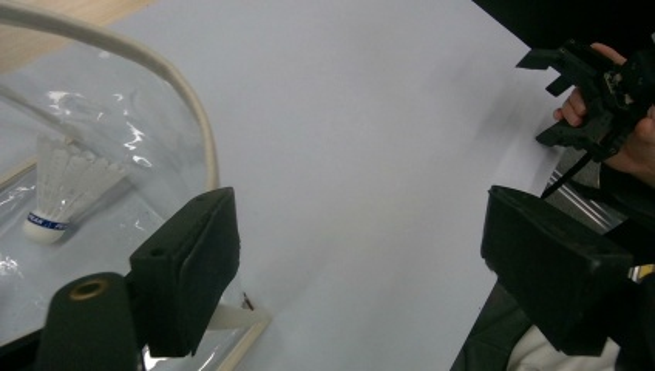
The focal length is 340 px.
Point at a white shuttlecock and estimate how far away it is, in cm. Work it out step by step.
Location: (76, 175)
Opposite edges: (59, 236), (82, 151)
Span in pixels = √((82 - 59)² + (236 - 151)²) = 88 px
Actual span ≈ 7.0 cm
Depth = focal length · actual span / span in pixels = 340 · 7.0 / 88 = 27.0 cm
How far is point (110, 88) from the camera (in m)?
0.329
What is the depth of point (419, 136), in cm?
41.3
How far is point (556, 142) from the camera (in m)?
0.349
